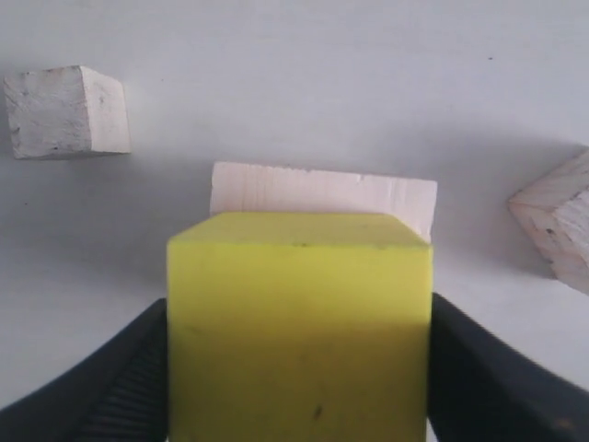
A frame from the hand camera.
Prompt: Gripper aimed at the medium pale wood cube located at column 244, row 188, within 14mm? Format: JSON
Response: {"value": false}

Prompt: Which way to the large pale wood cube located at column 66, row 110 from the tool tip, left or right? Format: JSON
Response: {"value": "left"}

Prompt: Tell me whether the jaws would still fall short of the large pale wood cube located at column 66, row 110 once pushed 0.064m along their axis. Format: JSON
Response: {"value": true}

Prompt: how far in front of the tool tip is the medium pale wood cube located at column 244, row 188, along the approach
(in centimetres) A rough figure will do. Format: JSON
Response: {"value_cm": 5}

